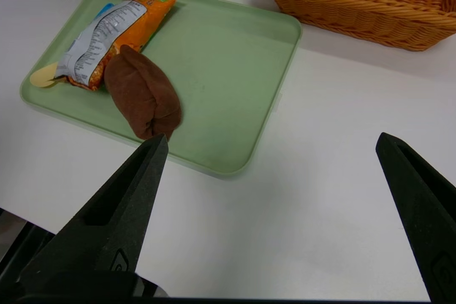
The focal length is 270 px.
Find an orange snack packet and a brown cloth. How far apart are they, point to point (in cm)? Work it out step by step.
Orange snack packet: pixel (126, 25), depth ≈ 38.4 cm
Brown cloth: pixel (139, 87), depth ≈ 32.1 cm
Offset in the image plane ≈ 11.2 cm
Depth offset = 38.4 − 32.1 = 6.3 cm
Distance = √(offset in the image plane² + depth offset²) = √(11.2² + 6.3²) = 12.9 cm
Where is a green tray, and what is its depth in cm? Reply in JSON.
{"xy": [221, 45], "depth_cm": 41.6}
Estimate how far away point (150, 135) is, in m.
0.350
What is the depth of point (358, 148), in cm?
34.4
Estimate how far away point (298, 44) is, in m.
0.406
